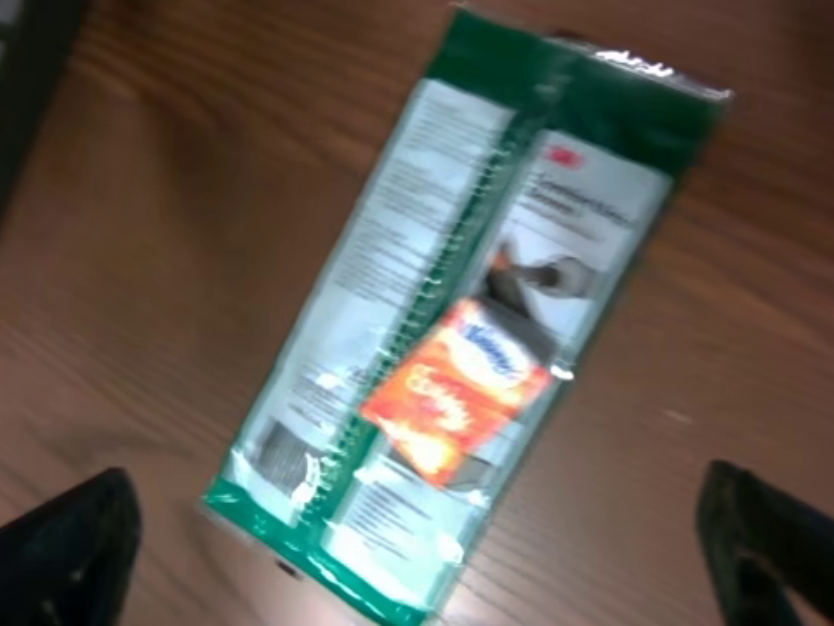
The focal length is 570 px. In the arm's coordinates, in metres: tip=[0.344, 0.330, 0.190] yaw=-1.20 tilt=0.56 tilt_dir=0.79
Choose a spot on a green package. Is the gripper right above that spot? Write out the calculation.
Green package: pixel (555, 129)
Where the gripper would land: (498, 416)
Offset right in the picture ≈ 0.027 m
Offset up in the picture ≈ 0.135 m
Picture right, in the arm's axes = (cos(yaw), sin(yaw)) = (cos(-1.20), sin(-1.20)) = (0.362, -0.932)
Picture up, in the arm's axes = (-sin(yaw), cos(yaw)) = (0.932, 0.362)
Move = offset right * picture right + offset up * picture up = 0.027 * (0.362, -0.932) + 0.135 * (0.932, 0.362) = (0.136, 0.024) m
Goal = tip + move = (0.344, 0.330) + (0.136, 0.024) = (0.480, 0.354) m
Distance to move = sqrt(0.136^2 + 0.024^2) = 0.138 m
Lined up (within 0.02 m)? 0.138 >= 0.02, so no
